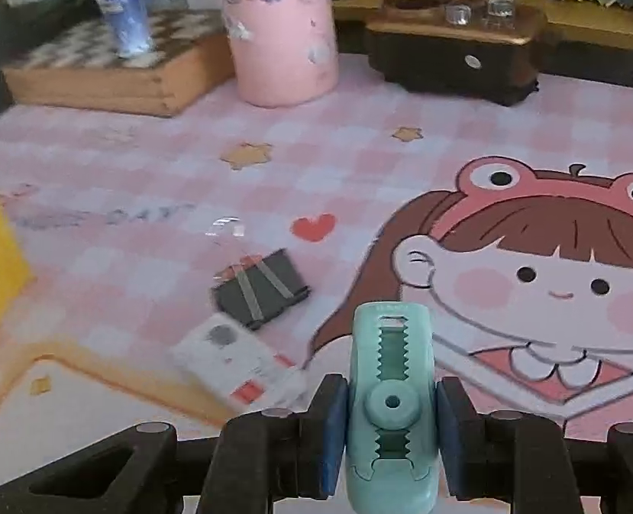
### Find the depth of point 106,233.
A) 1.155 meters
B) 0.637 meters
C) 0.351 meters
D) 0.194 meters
C

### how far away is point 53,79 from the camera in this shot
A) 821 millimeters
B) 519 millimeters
B

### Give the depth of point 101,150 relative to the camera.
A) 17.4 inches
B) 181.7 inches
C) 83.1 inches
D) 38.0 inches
A

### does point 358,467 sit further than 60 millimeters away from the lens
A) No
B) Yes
B

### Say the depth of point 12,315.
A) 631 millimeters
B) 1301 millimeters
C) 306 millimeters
C

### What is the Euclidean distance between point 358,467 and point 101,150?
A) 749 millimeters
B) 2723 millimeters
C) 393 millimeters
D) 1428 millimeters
C

